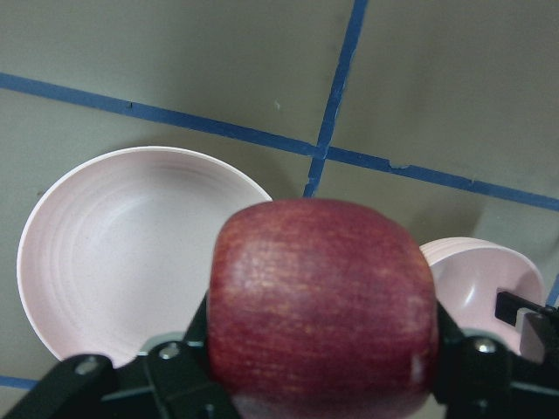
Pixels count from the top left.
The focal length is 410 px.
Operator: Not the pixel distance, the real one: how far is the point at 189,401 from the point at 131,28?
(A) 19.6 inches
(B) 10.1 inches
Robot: (B)
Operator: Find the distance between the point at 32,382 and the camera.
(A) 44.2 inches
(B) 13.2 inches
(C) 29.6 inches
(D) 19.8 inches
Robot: (B)
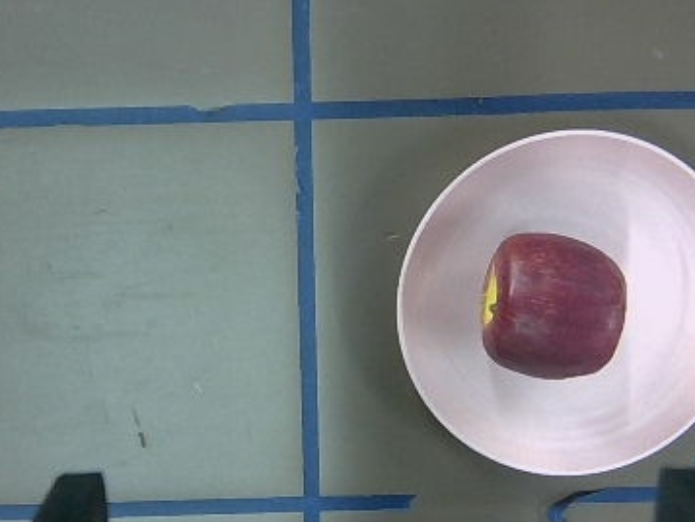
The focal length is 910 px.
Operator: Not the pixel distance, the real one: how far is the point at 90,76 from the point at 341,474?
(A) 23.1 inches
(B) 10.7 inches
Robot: (B)
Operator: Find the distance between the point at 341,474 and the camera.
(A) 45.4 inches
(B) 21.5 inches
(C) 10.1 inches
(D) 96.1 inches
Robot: (B)
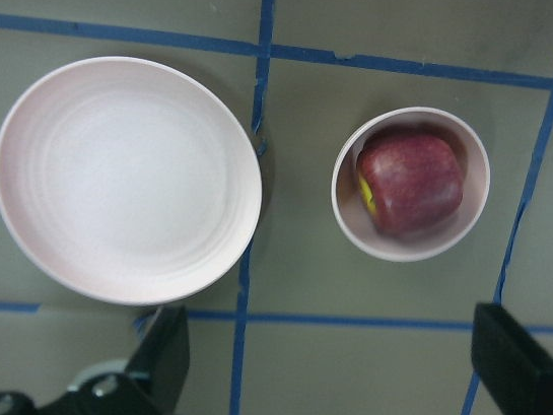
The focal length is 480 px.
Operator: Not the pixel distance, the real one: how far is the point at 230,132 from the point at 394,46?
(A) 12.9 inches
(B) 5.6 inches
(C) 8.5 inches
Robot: (B)
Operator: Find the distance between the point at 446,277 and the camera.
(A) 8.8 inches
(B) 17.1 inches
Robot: (B)
